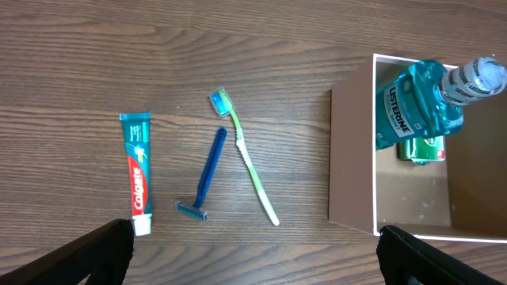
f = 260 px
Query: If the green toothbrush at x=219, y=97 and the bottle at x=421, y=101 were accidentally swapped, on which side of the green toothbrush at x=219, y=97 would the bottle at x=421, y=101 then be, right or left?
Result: Left
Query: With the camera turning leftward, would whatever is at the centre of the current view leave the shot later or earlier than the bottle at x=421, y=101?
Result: Later
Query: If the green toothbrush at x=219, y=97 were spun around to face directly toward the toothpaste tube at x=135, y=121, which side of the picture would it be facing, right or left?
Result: Left
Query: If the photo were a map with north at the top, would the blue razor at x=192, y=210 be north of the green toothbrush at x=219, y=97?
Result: No
